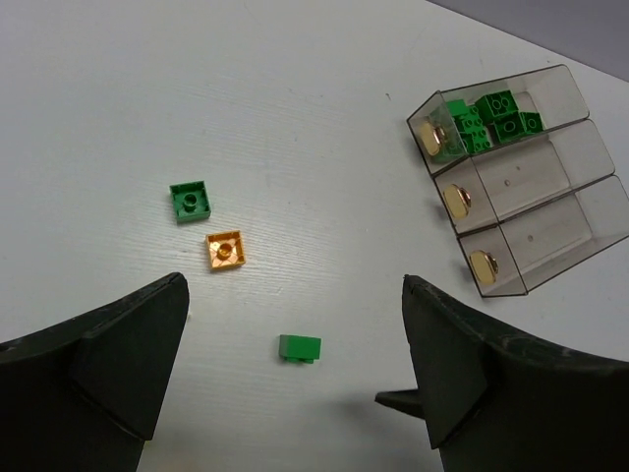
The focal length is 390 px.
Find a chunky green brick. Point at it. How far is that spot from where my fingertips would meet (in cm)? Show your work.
Where the fingertips would meet: at (293, 283), depth ≈ 14.9 cm
Chunky green brick: at (296, 348), depth ≈ 34.8 cm
Ahead = object depth - fingertip depth = 34.8 - 14.9 = 19.9 cm
Right of the fingertips ≈ -0.4 cm
Down from the fingertips ≈ 8.1 cm
Total distance = √(ahead² + right² + down²) = √(19.9² + (-0.4)² + 8.1²) = 21.5 cm
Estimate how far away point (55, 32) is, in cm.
37.1
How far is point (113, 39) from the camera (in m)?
0.387
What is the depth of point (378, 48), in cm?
48.8
